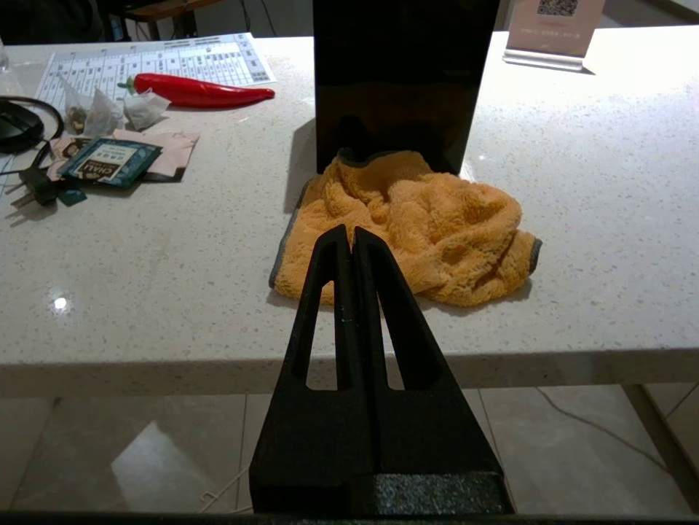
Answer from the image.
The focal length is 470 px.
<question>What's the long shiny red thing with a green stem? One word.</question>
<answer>Pepper</answer>
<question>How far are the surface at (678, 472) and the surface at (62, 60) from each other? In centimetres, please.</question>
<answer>147.4 centimeters</answer>
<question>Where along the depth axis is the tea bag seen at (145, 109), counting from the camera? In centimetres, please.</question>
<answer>50.7 centimeters</answer>
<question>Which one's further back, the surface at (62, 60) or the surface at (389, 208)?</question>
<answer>the surface at (62, 60)</answer>
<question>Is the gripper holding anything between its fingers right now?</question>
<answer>No, it's empty.</answer>
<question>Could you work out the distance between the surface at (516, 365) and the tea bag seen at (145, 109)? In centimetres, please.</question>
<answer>45.2 centimeters</answer>
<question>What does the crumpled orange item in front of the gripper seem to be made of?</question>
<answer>It looks like soft, fluffy fabric, probably microfiber.</answer>
